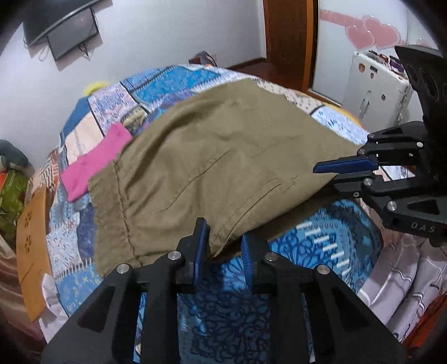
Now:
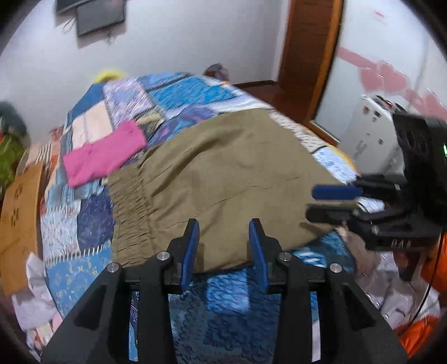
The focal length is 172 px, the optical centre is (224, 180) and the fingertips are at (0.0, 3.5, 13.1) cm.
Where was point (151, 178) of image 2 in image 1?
[126, 171]
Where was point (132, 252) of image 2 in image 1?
[113, 256]
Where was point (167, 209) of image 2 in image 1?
[142, 200]
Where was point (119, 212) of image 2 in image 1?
[100, 215]
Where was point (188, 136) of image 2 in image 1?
[163, 119]
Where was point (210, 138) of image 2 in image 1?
[184, 115]
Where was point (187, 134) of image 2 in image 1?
[162, 118]
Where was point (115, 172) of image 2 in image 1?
[95, 174]
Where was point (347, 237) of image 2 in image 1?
[365, 206]
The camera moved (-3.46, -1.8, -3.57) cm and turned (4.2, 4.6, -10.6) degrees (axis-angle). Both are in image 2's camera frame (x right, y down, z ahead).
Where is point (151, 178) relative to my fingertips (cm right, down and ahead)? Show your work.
Same point in image 1: (126, 171)
Lens distortion: too large to triangulate
Depth by eye ≈ 21.5 cm
Right of the camera ≈ -9.8 cm
Down from the camera ≈ -0.3 cm
From the fingertips = (right, down, depth) - fingertips = (-9.8, -0.3, 21.5) - (0.0, 3.5, 13.1) = (-9.8, -3.8, 8.4) cm
Is that point where the fingertips would close? no
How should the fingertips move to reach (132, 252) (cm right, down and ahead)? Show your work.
Same point in image 1: (113, 256)
Lens distortion: too large to triangulate
Depth by eye ≈ 14.5 cm
Right of the camera ≈ -9.3 cm
Down from the camera ≈ 7.3 cm
From the fingertips = (right, down, depth) - fingertips = (-9.3, 7.3, 14.5) - (0.0, 3.5, 13.1) = (-9.3, 3.8, 1.4) cm
Is that point where the fingertips would close? no
